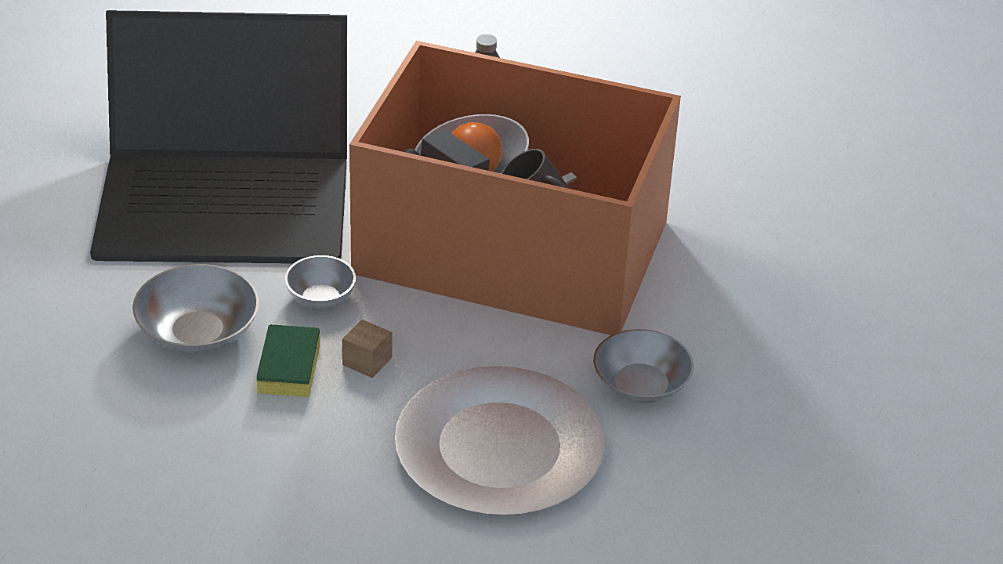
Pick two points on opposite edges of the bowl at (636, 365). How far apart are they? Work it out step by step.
Real span ≈ 12.7 cm
Edge pixels: (594, 365), (693, 365)
Apparent span = 693 - 594 = 99 px
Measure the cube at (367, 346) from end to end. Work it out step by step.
Real span ≈ 6.4 cm
Edge pixels: (357, 370), (376, 325)
Apparent span = √((376 - 357)² + (370 - 325)²) = 49 px
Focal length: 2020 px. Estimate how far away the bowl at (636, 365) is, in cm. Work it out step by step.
Depth = focal length × real span / apparent span = 2020 × 12.7 / 99 = 259.1 cm
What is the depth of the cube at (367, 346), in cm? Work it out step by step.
Depth = focal length × real span / apparent span = 2020 × 6.4 / 49 = 263.8 cm
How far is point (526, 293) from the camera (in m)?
2.683
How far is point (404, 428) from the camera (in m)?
2.514
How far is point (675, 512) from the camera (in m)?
2.441
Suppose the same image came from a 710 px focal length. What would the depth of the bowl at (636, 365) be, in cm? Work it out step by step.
Depth = focal length × real span / apparent span = 710 × 12.7 / 99 = 91.1 cm
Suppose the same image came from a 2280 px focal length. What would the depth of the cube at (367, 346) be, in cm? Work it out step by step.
Depth = focal length × real span / apparent span = 2280 × 6.4 / 49 = 297.8 cm
